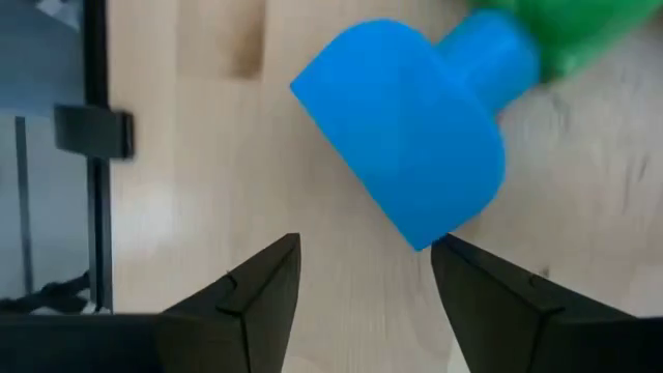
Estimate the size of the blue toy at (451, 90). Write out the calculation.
Physical size ≈ 5.7 cm
Edge pixels: (351, 167), (526, 34)
Size in pixels = √((526 − 351)² + (167 − 34)²) = 220 px
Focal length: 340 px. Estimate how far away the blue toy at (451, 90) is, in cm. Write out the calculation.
Distance from the camera = focal length × physical size / size in pixels = 340 × 5.7 / 220 = 8.8 cm
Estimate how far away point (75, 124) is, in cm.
17.5
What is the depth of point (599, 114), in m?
0.10
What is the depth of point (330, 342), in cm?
14.6
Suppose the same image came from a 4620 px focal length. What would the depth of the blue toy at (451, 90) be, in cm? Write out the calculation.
Distance from the camera = focal length × physical size / size in pixels = 4620 × 5.7 / 220 = 119.7 cm
